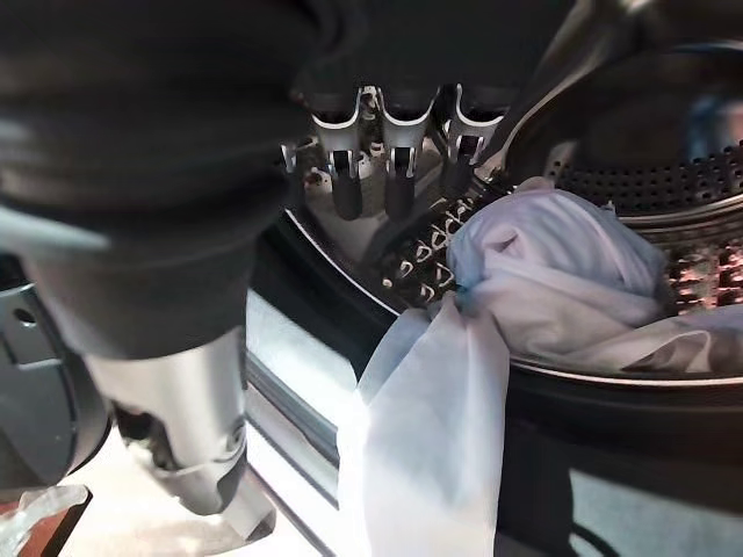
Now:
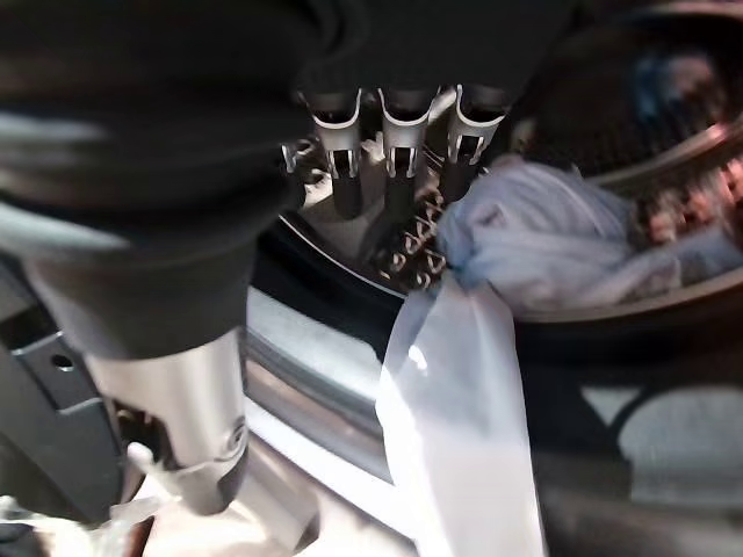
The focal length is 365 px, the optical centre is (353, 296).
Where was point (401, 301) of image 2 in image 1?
[393, 318]
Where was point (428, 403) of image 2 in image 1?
[395, 445]
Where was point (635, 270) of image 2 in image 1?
[656, 334]
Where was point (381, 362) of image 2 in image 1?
[356, 385]
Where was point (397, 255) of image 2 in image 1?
[405, 263]
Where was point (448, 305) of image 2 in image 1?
[442, 333]
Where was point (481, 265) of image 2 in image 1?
[487, 293]
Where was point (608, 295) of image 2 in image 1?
[620, 356]
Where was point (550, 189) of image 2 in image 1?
[579, 224]
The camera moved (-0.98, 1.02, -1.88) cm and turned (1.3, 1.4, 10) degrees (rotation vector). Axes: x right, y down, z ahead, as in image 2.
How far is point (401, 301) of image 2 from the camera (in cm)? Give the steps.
Same point in image 1: (393, 318)
Lens distortion: small
With the camera's turn undone = (393, 318) rotated by (-1.3, -1.4, -10) degrees = (388, 320)
Shift in y = 320 - 301 = 19 px
Pixels from centre = 320 - 296 = 24 px
Depth = (focal length * move down - pixels from centre * move ahead) / shift = (365 * 1.02 - 24 * (-1.88)) / 19 = (372.3 - (-45.12)) / 19 = 417.42 / 19 = 22.0 cm
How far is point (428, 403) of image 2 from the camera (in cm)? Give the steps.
Same point in image 1: (395, 445)
Lens distortion: small
With the camera's turn undone = (395, 445) rotated by (-1.3, -1.4, -10) degrees = (412, 445)
Shift in y = 445 - 403 = 42 px
Pixels from centre = 445 - 296 = 149 px
Depth = (focal length * move down - pixels from centre * move ahead) / shift = (365 * 1.02 - 149 * (-1.88)) / 42 = (372.3 - (-280.12)) / 42 = 652.42 / 42 = 15.5 cm
